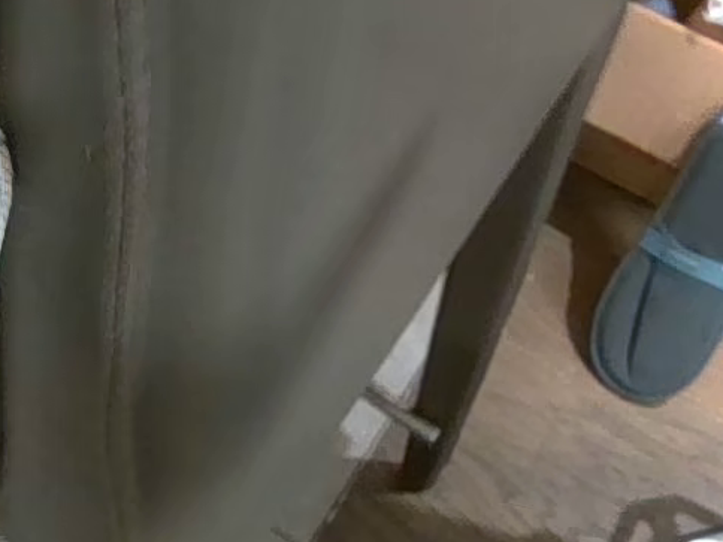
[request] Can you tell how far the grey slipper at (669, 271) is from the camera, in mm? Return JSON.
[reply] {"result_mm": 921}
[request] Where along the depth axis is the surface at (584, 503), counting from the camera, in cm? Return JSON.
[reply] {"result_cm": 90.0}
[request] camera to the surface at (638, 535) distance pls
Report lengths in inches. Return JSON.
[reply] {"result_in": 35.1}
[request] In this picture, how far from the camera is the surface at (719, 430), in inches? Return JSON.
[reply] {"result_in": 38.6}
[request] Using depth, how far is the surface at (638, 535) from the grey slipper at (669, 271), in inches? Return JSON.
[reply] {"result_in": 9.3}
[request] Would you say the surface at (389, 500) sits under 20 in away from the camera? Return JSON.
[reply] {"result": false}
